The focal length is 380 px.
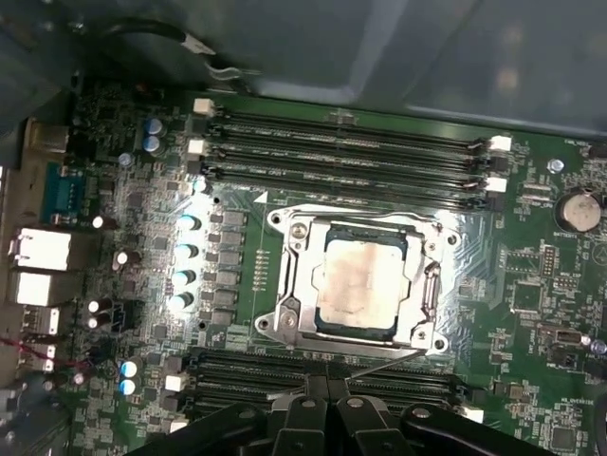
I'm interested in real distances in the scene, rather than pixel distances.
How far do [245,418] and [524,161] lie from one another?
0.19 meters

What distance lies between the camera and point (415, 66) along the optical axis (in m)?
0.15

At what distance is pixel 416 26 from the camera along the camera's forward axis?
124 millimetres

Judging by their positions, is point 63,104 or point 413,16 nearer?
point 413,16

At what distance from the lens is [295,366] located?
196 mm

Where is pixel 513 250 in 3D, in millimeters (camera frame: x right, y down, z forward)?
(115, 9, 203)

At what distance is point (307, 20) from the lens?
133 millimetres

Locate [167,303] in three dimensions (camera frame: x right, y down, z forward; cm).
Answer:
(-7.1, 3.7, 19.9)

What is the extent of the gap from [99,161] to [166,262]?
0.07 m

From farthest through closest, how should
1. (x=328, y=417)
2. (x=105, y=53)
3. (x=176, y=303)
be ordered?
1. (x=176, y=303)
2. (x=105, y=53)
3. (x=328, y=417)

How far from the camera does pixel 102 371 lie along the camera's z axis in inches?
7.81

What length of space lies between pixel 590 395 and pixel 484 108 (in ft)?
0.55

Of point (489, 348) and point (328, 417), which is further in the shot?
point (489, 348)

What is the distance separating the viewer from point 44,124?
17.2 cm

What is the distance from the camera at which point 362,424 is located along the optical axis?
0.320 feet

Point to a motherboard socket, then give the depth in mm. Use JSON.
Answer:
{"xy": [285, 318], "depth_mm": 195}

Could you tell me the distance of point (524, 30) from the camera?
119mm

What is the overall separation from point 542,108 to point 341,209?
0.351ft

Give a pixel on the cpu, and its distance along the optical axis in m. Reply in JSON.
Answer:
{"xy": [362, 286], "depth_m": 0.193}
